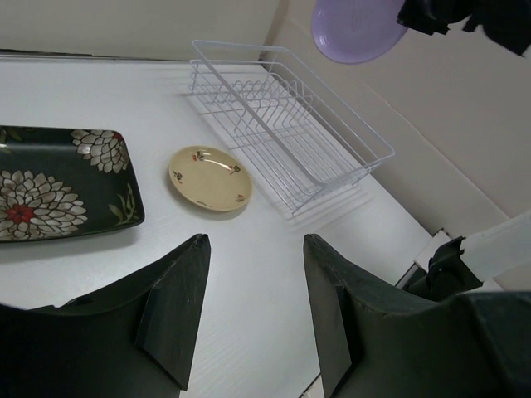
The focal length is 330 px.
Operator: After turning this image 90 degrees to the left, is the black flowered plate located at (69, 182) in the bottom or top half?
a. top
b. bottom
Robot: b. bottom
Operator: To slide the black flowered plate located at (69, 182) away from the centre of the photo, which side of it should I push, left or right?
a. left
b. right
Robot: b. right
